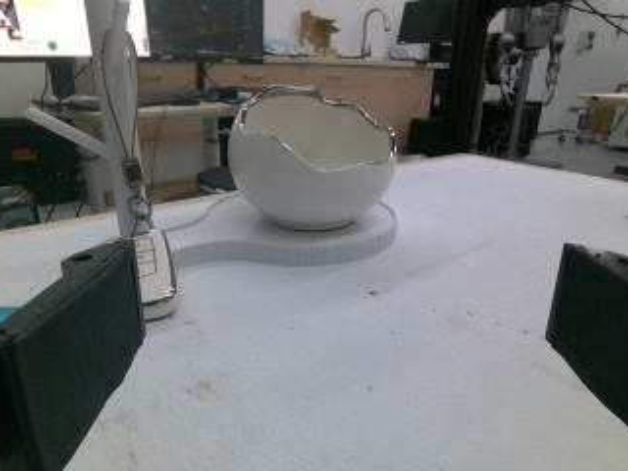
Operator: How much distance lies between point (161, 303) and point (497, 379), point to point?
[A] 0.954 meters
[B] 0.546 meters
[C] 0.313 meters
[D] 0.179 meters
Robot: [D]
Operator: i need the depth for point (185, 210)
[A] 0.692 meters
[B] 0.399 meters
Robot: [B]
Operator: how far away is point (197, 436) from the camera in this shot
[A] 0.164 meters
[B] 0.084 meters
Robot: [A]
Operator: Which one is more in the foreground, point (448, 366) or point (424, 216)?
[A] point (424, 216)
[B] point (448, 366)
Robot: [B]
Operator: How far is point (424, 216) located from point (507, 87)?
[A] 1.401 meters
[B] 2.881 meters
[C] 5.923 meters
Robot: [B]
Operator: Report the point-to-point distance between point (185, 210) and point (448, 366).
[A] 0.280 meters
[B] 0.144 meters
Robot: [A]
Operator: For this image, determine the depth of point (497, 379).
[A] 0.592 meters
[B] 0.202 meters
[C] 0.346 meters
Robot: [B]
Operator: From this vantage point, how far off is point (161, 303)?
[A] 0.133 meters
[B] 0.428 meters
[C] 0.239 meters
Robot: [C]
